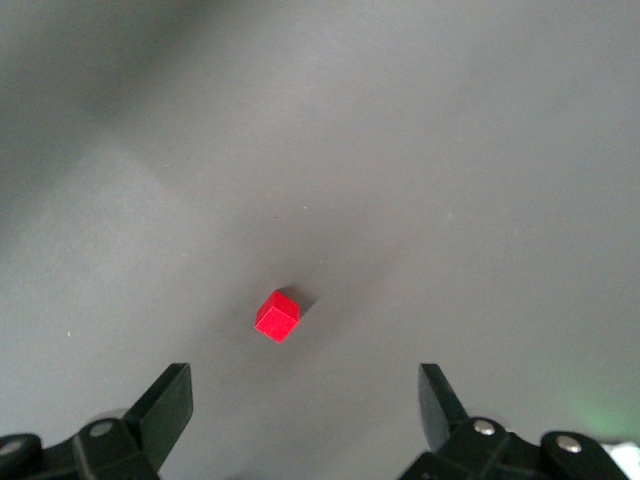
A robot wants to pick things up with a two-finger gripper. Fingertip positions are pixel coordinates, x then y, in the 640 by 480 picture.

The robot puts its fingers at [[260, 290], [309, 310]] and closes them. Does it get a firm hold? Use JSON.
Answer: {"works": true}

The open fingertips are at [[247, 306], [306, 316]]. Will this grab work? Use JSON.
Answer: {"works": true}

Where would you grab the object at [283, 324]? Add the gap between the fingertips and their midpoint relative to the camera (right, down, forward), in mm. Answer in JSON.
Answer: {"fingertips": [[238, 317], [314, 304]], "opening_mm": 88, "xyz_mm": [-52, 80, 444]}

